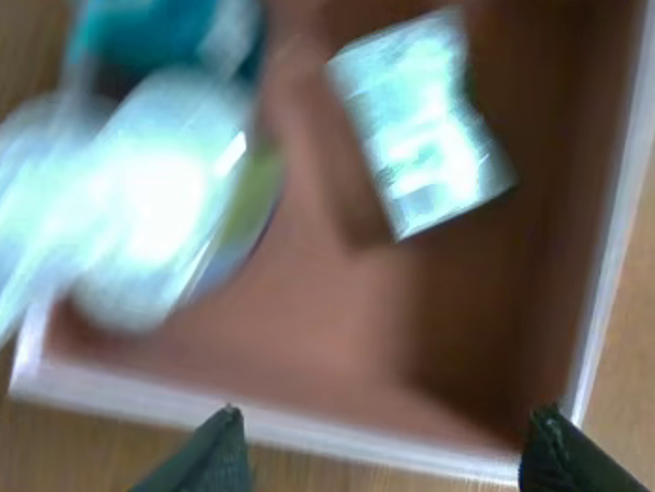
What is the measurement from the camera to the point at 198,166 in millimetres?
183

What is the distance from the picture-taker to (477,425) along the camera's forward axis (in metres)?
0.247

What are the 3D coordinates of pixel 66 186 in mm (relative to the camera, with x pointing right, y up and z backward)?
(-68, 16, -167)

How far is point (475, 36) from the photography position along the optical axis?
0.915 ft

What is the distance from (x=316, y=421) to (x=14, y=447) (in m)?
0.185

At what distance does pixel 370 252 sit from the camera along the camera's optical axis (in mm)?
293

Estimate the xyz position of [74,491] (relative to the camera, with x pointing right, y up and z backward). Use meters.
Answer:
(-0.123, -0.120, -0.317)

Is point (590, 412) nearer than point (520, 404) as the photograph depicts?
No

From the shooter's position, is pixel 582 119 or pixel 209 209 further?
pixel 582 119

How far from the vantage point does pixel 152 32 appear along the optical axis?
17.4cm

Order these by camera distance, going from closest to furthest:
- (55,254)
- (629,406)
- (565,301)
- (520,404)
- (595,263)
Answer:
(55,254) → (595,263) → (565,301) → (520,404) → (629,406)

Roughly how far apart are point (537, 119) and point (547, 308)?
0.293 ft

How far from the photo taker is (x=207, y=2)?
0.190 metres

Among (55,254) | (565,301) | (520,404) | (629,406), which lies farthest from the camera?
(629,406)

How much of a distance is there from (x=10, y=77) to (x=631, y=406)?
1.117ft

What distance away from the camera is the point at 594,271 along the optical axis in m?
0.214

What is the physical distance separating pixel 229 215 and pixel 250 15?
10.4 cm

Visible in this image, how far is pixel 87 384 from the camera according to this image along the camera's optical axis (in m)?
0.220

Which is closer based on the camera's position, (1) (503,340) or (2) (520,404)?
(2) (520,404)

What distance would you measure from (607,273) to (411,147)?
0.093 metres

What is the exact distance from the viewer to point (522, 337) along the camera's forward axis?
285 mm

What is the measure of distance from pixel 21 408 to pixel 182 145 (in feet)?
0.662

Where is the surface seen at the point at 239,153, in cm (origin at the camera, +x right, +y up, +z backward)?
(-2.8, 3.0, -19.8)
